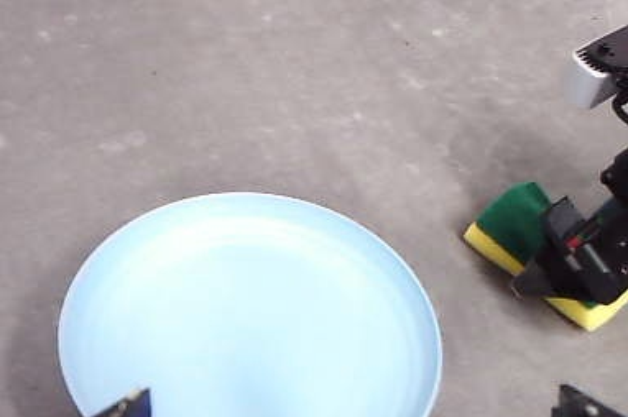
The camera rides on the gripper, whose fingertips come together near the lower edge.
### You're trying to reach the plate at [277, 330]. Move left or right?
It's left for the plate at [277, 330].

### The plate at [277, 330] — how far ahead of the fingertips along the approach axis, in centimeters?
Around 26.5 cm forward.

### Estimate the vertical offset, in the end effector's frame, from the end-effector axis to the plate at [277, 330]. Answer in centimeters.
Go 11.2 cm down.

